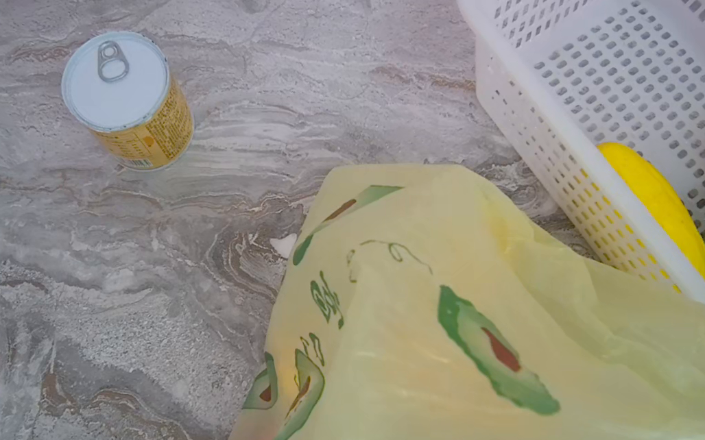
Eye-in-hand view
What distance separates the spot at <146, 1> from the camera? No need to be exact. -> That's 43 centimetres.
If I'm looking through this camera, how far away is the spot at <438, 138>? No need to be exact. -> Close to 40 centimetres.
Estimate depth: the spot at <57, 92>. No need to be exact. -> Looks like 40 centimetres.
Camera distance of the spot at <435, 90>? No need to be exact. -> It's roughly 41 centimetres from the lens.
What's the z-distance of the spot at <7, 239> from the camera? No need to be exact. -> Estimated at 35 centimetres.
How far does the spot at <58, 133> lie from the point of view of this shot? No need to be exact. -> I'd say 38 centimetres.
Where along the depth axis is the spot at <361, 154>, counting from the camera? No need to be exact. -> I'd say 39 centimetres.
